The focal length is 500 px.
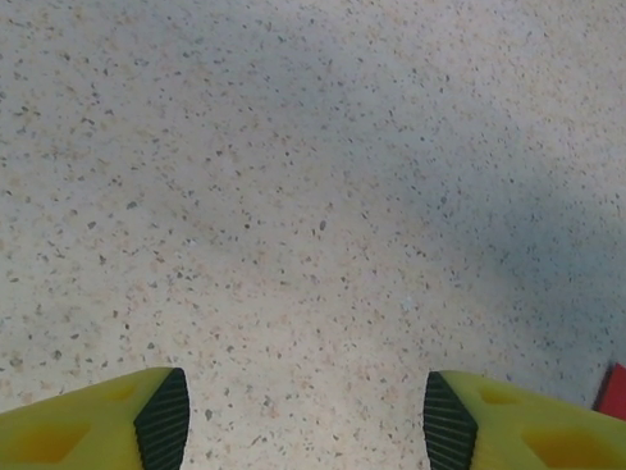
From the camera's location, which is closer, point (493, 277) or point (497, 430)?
point (497, 430)

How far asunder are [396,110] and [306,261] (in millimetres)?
112

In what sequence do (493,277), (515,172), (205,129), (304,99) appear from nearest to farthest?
(205,129) < (304,99) < (493,277) < (515,172)

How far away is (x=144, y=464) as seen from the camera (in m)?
0.072

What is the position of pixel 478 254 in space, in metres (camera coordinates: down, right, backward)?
(0.011, 0.100, -0.304)

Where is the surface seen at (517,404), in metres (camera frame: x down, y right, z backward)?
(0.025, 0.031, -0.077)

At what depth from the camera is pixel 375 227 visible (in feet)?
0.899

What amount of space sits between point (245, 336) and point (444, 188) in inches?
5.96

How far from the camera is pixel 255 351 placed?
0.231 m

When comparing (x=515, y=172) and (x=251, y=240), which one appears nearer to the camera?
(x=251, y=240)

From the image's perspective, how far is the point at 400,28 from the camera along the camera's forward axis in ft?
1.023

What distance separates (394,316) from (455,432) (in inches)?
7.50

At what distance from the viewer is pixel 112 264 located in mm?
209

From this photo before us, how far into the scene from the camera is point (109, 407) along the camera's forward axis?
74mm

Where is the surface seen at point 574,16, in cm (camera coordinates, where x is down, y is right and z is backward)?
(-18.0, 21.4, -40.3)

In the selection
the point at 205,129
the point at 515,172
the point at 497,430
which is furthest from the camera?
the point at 515,172

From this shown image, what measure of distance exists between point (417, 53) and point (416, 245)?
0.126 meters

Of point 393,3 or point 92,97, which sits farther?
point 393,3

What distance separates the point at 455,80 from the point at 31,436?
31.6cm

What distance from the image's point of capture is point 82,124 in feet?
0.702

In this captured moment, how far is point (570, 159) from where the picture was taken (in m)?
0.362

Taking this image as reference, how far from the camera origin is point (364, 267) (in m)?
0.266

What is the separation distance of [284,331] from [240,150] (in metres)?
0.091
